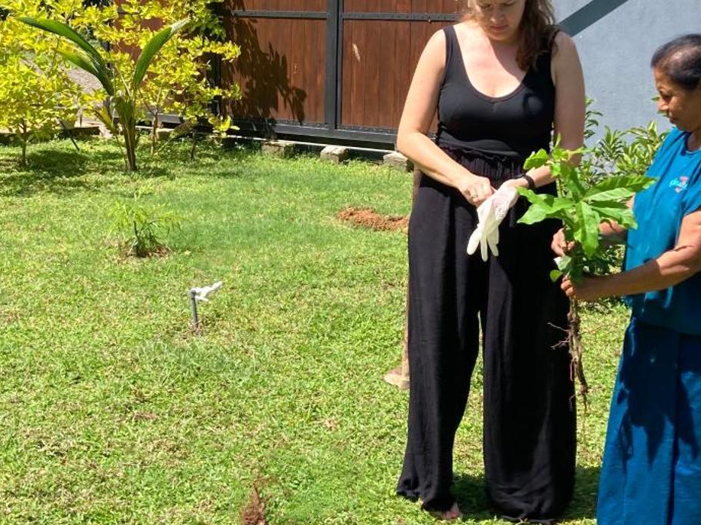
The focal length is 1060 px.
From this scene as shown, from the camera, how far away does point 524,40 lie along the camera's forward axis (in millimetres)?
3341

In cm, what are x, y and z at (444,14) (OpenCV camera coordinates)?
(86, -228, 965)

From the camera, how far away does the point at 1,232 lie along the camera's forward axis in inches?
283

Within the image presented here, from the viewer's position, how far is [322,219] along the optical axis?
26.0 feet

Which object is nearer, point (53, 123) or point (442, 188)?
point (442, 188)

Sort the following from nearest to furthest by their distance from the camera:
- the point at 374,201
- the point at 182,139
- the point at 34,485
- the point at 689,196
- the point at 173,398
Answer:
the point at 689,196, the point at 34,485, the point at 173,398, the point at 374,201, the point at 182,139

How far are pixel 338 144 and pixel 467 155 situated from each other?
7254mm

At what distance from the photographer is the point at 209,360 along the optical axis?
4966 millimetres

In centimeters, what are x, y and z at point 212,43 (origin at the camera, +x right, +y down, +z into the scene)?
(-142, -225, 1062)

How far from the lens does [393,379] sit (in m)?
4.80

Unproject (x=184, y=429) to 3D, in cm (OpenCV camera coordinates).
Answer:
(-66, 66, 422)

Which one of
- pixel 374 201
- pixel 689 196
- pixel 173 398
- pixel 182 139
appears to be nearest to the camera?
pixel 689 196

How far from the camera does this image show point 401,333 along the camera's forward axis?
5440 millimetres

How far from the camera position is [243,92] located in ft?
36.2

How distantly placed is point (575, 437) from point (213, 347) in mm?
2034

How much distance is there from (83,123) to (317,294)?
23.4 feet

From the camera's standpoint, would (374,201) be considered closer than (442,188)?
No

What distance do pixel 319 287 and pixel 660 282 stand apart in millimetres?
3370

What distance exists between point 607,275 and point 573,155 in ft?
1.19

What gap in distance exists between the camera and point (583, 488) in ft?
12.9

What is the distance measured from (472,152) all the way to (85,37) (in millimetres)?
6979

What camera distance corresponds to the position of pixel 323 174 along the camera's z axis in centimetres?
968

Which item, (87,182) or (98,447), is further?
(87,182)
